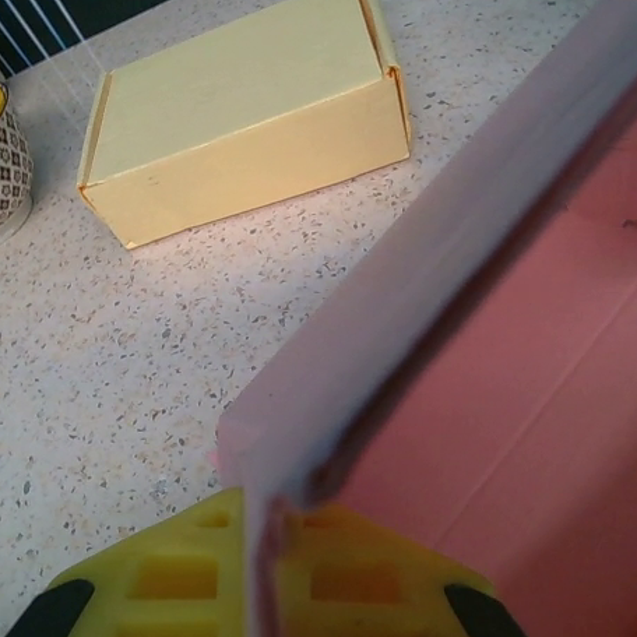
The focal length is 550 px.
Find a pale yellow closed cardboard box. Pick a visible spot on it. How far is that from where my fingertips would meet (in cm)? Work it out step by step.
Where the fingertips would meet: at (268, 524), depth ≈ 9.3 cm
Pale yellow closed cardboard box: at (247, 109), depth ≈ 23.7 cm
Ahead = object depth - fingertip depth = 23.7 - 9.3 = 14.4 cm
Right of the fingertips ≈ -0.7 cm
Down from the fingertips ≈ -12.8 cm
Distance = √(ahead² + right² + down²) = √(14.4² + (-0.7)² + (-12.8)²) = 19.3 cm
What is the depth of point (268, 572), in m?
0.064
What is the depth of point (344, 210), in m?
0.242
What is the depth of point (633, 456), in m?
0.151
